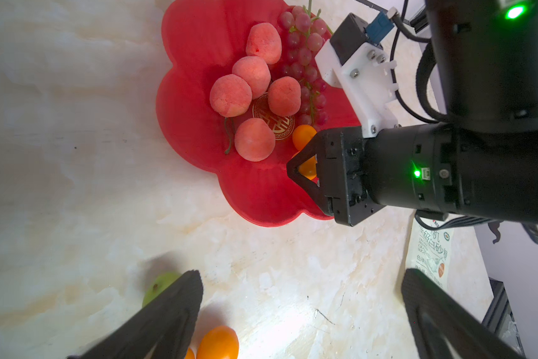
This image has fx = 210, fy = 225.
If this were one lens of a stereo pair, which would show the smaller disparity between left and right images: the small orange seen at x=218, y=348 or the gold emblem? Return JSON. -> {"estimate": "the gold emblem"}
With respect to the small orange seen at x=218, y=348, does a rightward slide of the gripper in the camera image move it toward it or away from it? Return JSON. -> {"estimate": "away from it"}
